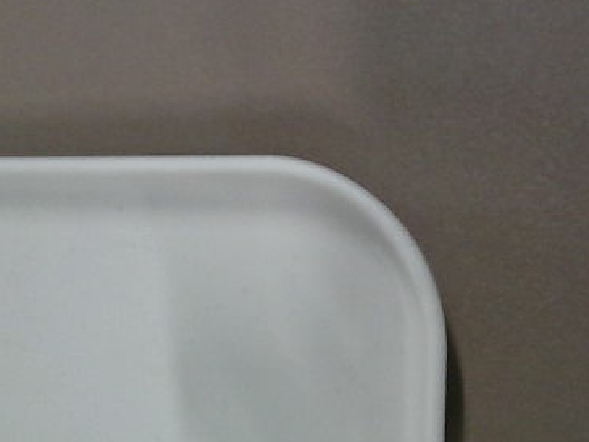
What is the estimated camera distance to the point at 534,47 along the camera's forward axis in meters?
0.144

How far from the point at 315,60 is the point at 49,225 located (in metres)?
0.068

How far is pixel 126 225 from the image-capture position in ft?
0.530

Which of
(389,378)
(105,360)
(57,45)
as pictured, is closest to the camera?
(389,378)

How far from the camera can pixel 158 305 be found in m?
0.159

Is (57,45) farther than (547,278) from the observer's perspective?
Yes

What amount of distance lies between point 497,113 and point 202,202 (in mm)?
62

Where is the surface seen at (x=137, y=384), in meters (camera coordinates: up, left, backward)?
(-0.035, 0.033, -0.161)

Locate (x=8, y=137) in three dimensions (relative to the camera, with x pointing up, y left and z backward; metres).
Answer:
(0.020, 0.070, -0.192)

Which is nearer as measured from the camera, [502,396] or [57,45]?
[502,396]

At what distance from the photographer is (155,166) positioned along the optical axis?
0.519 feet

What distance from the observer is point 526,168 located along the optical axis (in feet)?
0.479

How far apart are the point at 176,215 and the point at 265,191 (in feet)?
0.068

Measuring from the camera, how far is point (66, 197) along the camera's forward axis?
0.545ft

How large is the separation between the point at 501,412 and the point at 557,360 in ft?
0.053

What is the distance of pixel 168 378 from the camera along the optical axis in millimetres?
158

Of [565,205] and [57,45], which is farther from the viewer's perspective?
[57,45]

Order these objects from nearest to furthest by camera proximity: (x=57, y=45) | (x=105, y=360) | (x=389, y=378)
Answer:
(x=389, y=378), (x=105, y=360), (x=57, y=45)

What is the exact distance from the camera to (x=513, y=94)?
14.6 centimetres

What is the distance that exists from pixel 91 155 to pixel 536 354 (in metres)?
0.112

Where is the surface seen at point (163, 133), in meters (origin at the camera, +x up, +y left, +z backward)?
(0.020, 0.030, -0.176)

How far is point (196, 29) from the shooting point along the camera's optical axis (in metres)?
0.172
